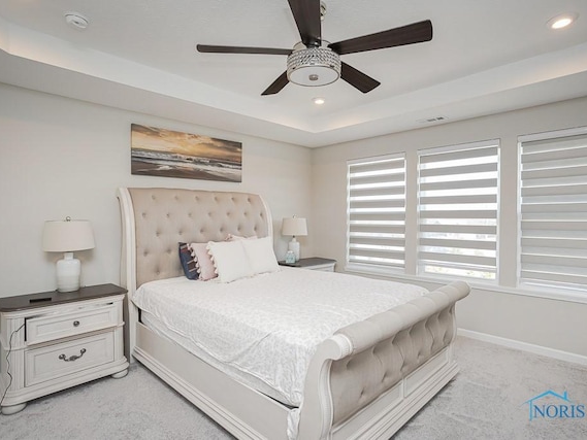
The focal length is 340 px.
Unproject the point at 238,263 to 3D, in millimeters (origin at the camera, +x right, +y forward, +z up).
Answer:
(-519, 3265, -414)

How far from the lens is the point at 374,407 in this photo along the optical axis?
192 centimetres

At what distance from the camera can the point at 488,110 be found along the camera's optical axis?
331cm

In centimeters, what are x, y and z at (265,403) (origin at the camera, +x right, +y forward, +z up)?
(-15, 184, -99)

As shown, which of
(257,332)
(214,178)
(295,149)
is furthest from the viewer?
(295,149)

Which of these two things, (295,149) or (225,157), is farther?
(295,149)

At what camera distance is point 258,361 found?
1887 mm

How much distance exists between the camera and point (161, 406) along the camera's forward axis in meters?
2.43

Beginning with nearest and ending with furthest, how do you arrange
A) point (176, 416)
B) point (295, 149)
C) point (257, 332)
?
point (257, 332) → point (176, 416) → point (295, 149)

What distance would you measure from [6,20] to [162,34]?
0.94 m

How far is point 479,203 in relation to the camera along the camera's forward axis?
11.7 ft

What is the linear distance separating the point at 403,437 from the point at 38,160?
3456 millimetres

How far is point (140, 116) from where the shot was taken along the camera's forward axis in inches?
138

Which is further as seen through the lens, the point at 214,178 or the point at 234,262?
the point at 214,178

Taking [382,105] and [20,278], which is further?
[382,105]

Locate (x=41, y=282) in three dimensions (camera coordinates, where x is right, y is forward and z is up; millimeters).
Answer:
(-2105, 2935, -527)

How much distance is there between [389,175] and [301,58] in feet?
8.91

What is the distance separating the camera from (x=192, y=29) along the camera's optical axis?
235cm

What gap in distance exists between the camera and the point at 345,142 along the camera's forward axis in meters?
4.83

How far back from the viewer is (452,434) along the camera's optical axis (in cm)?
205

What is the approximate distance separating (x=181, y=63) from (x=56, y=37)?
84 cm

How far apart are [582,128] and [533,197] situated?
71 centimetres

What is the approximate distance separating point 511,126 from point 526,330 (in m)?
2.04
